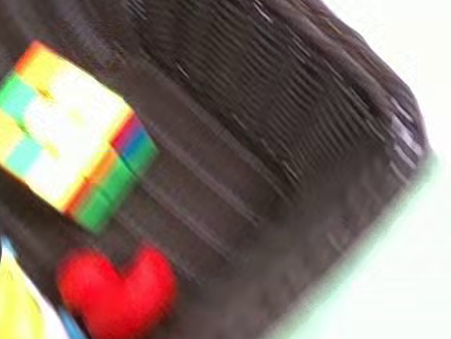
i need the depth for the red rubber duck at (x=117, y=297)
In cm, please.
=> 30.1
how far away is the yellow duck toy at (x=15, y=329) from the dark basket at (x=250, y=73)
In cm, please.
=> 16.0
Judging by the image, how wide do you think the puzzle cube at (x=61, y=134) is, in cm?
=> 8.1
